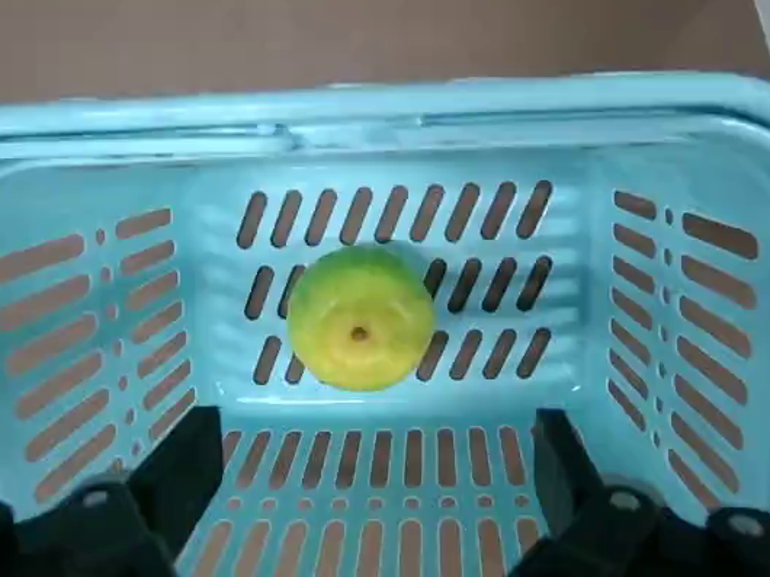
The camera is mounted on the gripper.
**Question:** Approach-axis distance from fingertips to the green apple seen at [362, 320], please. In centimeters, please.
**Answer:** 13.8cm.

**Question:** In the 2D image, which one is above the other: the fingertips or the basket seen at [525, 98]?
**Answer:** The basket seen at [525, 98].

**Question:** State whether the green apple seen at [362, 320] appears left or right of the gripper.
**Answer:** Left.

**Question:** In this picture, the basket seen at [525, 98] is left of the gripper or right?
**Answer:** Right.

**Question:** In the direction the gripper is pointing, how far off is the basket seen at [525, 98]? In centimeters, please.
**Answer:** 1.3cm.

